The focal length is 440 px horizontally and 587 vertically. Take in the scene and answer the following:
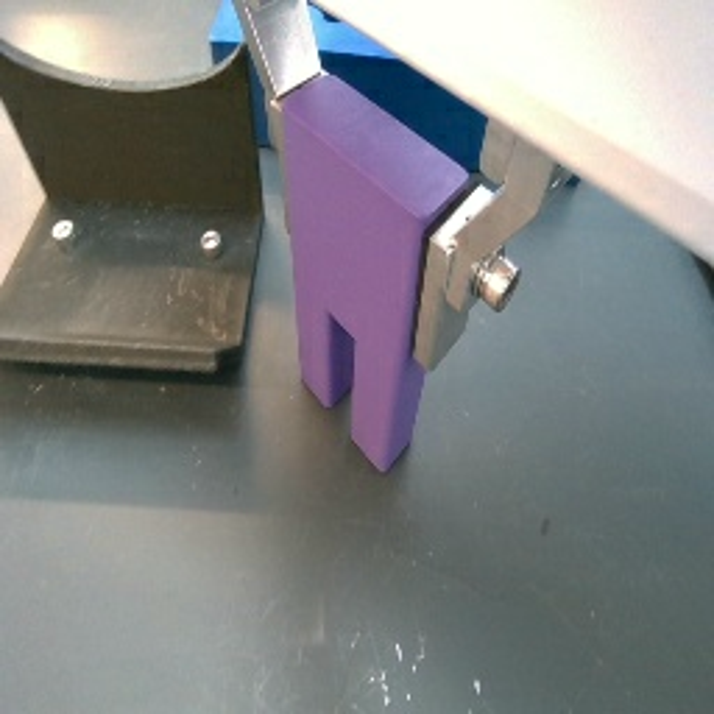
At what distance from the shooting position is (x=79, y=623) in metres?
0.150

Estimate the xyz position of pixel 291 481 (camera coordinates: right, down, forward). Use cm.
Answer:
(-2.3, 3.8, 17.8)

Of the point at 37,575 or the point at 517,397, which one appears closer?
the point at 37,575

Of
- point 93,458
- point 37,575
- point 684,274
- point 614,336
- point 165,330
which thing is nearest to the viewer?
point 37,575

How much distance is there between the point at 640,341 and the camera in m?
0.221

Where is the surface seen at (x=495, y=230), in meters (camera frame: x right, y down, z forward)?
(0.033, -0.021, 0.097)

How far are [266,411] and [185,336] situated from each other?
0.047 m

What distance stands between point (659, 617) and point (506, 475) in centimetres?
6.5

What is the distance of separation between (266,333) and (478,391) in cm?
10.3

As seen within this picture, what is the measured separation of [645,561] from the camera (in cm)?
17.0

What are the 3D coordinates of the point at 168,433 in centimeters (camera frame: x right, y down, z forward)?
(-7.7, 2.5, 18.4)

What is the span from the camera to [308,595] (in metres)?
0.158

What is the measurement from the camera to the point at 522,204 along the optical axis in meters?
0.090

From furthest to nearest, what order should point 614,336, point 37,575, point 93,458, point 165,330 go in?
point 614,336 → point 165,330 → point 93,458 → point 37,575

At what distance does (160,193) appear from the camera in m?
0.233

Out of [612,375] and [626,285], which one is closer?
[612,375]

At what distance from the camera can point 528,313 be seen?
22.5cm

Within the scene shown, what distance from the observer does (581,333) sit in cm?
22.1

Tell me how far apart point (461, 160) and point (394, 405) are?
17.1 cm

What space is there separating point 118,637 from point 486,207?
0.513ft

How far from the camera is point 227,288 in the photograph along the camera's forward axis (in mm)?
214

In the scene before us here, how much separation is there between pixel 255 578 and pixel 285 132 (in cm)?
11.7

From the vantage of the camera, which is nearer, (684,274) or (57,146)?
(57,146)
